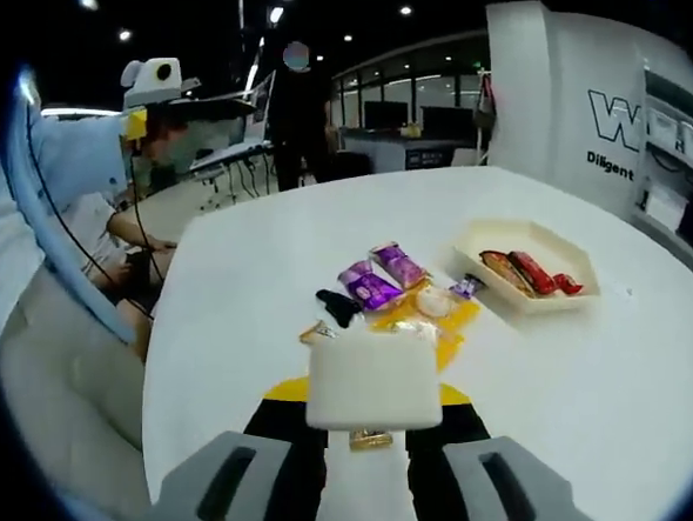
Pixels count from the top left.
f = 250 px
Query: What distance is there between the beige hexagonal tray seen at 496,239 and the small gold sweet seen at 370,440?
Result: roughly 13.0 inches
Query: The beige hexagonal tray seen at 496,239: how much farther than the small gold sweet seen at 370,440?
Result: roughly 7.9 inches
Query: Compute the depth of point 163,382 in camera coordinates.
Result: roughly 6.4 inches
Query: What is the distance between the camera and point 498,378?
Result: roughly 6.0 inches
